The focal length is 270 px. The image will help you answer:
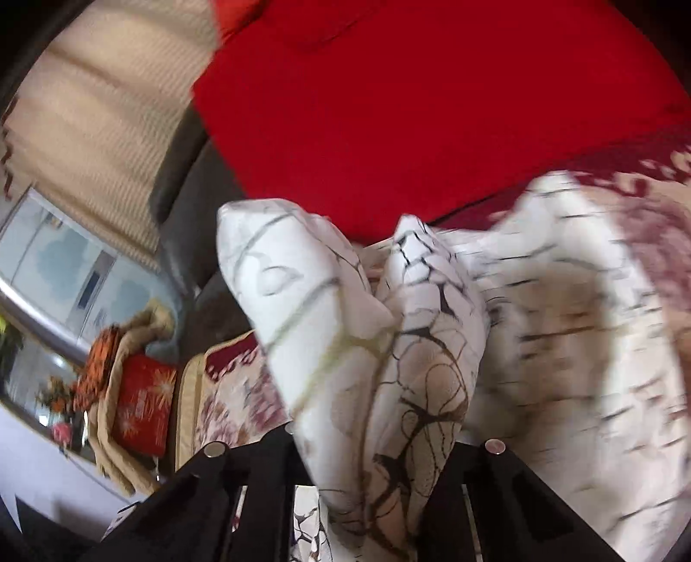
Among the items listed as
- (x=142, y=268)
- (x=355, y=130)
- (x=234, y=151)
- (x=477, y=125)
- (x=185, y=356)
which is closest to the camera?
(x=477, y=125)

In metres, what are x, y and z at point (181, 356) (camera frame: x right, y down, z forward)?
(-0.526, 0.168, 0.695)

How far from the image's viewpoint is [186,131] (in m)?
0.437

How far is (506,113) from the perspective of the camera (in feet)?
0.699

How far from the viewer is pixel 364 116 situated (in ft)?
0.945

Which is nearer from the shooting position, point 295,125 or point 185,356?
point 295,125

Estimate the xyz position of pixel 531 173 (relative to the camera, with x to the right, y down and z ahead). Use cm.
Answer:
(21.8, -15.5, 23.2)

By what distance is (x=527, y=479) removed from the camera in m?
0.050

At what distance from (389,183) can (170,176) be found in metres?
0.592

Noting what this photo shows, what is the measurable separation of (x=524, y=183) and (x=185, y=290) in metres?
0.980

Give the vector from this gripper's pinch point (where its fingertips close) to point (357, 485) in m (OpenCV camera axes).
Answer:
(0.001, 0.011, -0.072)

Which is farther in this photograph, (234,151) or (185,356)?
(185,356)

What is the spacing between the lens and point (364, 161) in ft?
1.032

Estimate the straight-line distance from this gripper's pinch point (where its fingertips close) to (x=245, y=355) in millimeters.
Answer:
474

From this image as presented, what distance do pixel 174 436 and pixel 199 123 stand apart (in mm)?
798

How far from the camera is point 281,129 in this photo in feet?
1.091

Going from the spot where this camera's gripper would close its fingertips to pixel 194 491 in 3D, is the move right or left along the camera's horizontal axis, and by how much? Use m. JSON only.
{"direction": "left", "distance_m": 0.044}

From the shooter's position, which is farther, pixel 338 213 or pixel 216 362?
pixel 216 362

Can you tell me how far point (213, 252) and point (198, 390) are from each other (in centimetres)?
37.9

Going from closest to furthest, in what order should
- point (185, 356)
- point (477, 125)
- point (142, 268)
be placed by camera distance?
point (477, 125) < point (185, 356) < point (142, 268)

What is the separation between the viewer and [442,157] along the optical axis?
0.278 m

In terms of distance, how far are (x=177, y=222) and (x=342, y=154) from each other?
540 mm

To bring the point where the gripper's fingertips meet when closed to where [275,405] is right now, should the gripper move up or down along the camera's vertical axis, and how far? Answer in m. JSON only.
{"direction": "down", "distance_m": 0.115}

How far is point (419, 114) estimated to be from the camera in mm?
263

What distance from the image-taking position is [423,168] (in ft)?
0.967

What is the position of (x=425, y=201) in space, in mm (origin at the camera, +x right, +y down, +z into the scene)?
(97, -130, 310)
